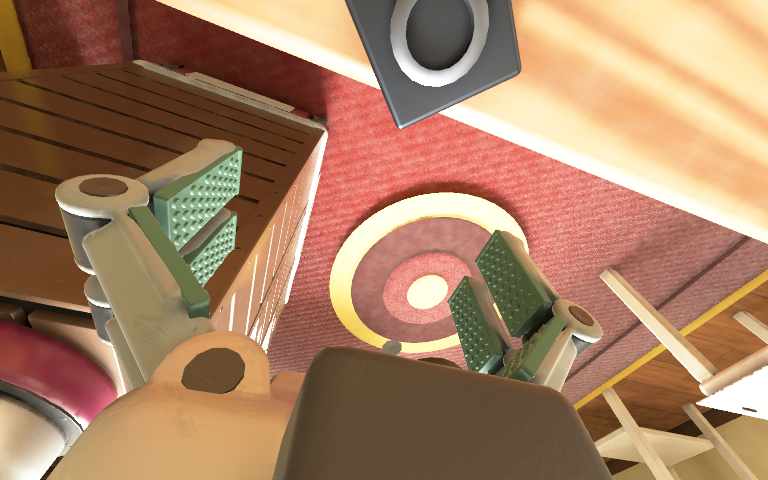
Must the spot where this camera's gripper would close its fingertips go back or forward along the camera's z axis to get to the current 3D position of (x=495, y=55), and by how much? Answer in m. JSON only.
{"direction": "forward", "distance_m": 0.027}

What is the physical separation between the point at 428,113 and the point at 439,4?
2.08 inches

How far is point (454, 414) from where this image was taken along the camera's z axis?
27mm

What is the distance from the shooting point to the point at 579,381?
1894mm

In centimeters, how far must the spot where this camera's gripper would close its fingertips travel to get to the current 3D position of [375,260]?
111.3

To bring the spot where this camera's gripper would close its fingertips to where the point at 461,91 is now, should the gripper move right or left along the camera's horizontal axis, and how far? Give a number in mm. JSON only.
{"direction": "right", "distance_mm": 56}

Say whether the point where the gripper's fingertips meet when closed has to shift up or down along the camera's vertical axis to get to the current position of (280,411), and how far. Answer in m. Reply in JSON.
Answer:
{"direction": "down", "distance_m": 0.026}

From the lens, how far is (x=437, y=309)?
1.41 m

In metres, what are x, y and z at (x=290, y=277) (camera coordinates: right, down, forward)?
(-0.370, 0.148, 1.141)

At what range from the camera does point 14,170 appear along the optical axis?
1.086 feet

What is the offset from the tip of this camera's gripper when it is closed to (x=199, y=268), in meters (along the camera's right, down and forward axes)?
(-0.058, 0.011, -0.031)

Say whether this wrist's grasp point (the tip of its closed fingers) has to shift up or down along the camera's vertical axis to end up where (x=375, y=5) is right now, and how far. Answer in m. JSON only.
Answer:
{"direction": "up", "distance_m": 0.120}

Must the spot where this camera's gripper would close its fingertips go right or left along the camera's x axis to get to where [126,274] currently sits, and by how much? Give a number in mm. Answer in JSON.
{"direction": "left", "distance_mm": 42}

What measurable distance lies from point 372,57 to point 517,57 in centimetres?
8.2

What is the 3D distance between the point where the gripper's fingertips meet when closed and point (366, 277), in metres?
1.18

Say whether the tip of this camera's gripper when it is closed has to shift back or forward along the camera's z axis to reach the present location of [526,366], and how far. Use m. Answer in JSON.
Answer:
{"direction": "back", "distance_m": 0.066}

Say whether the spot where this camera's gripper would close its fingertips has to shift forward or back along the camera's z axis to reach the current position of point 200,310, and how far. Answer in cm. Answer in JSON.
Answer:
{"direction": "back", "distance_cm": 8.1}

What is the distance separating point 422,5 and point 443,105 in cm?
5.0

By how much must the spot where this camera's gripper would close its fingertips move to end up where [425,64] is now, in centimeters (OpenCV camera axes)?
(3.3, -9.9, 2.9)

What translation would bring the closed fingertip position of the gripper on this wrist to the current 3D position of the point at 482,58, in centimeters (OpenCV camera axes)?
(6.5, -10.2, 2.7)
